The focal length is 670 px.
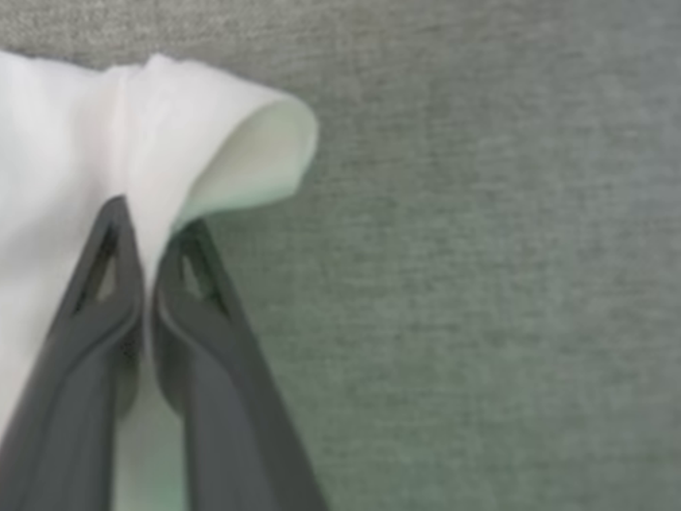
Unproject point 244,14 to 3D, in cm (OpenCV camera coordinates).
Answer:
(-1.5, -3.9, 10.6)

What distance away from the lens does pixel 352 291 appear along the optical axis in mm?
114

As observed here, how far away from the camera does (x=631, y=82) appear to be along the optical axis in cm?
11.5

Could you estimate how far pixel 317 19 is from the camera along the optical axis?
4.23 inches

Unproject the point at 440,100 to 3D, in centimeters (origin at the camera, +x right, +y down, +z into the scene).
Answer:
(1.5, -2.5, 11.1)

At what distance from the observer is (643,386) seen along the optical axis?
121 mm

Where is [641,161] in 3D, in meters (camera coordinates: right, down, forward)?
(0.044, -0.015, 0.116)

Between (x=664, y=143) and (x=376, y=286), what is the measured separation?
0.157ft

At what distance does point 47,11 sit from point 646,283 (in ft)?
0.346

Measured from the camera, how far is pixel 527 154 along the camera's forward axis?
0.114 metres

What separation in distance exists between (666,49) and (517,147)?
0.026 metres

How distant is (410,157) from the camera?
11.2 cm

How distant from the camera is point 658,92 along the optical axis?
4.54 inches

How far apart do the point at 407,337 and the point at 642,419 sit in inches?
1.47

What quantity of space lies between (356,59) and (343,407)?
0.187 ft

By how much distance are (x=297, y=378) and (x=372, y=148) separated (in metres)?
0.040

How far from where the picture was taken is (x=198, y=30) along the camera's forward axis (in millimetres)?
105

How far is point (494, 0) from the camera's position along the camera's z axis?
11.1 cm
